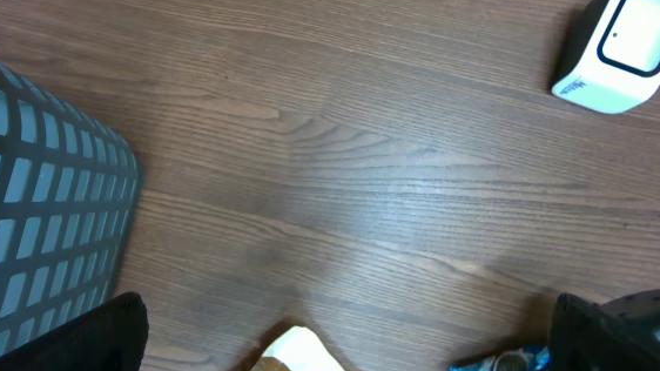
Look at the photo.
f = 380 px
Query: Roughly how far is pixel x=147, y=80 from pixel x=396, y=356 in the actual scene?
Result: 16.7 inches
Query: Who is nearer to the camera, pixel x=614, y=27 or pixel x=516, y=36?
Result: pixel x=614, y=27
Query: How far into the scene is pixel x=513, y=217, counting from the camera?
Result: 17.3 inches
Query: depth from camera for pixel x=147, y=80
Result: 17.4 inches
